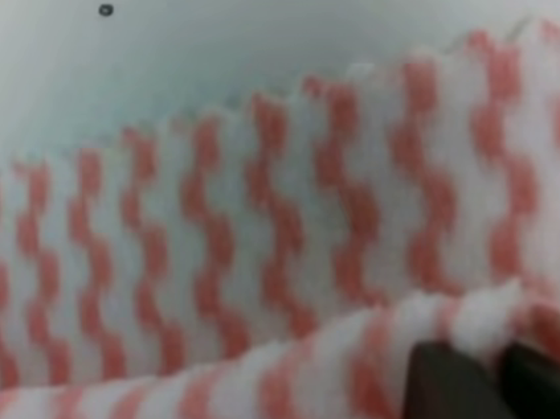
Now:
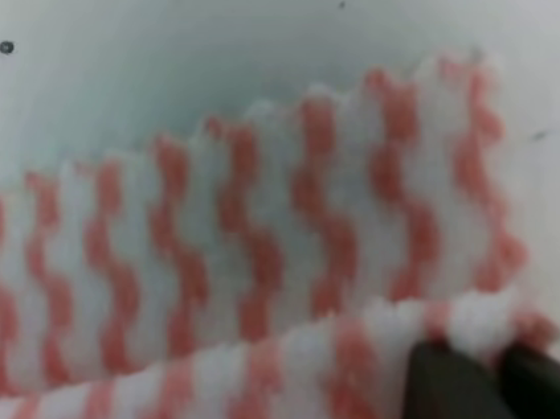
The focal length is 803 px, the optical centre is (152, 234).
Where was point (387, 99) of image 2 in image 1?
[490, 60]
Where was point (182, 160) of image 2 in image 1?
[279, 118]
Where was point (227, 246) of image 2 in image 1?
[323, 203]
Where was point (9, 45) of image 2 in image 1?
[109, 8]
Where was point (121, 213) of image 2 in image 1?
[216, 170]
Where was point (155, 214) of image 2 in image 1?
[251, 172]
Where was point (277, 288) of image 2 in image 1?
[373, 245]
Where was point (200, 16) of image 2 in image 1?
out of view
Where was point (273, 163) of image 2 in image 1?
[373, 123]
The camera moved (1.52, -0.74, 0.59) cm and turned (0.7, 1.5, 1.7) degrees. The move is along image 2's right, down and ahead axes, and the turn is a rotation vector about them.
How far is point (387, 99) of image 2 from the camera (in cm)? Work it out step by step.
Same point in image 1: (490, 60)
Lens distortion: small
Corrected for the turn = (490, 60) rotated by (-0.7, -1.5, -1.7) degrees = (460, 63)
Parallax in x = 460 - 387 = 73 px
Pixels from centre = 460 - 152 = 308 px
Depth = (focal length · move right - pixels from centre · move ahead) / parallax = (803 · 1.52 - 308 · 0.59) / 73 = (1220.56 - 181.72) / 73 = 1038.84 / 73 = 14.2 cm
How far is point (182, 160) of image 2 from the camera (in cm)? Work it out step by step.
Same point in image 1: (279, 118)
Lens distortion: small
Corrected for the turn = (279, 118) rotated by (-0.7, -1.5, -1.7) degrees = (254, 125)
Parallax in x = 254 - 182 = 72 px
Pixels from centre = 254 - 152 = 102 px
Depth = (focal length · move right - pixels from centre · move ahead) / parallax = (803 · 1.52 - 102 · 0.59) / 72 = (1220.56 - 60.18) / 72 = 1160.38 / 72 = 16.1 cm
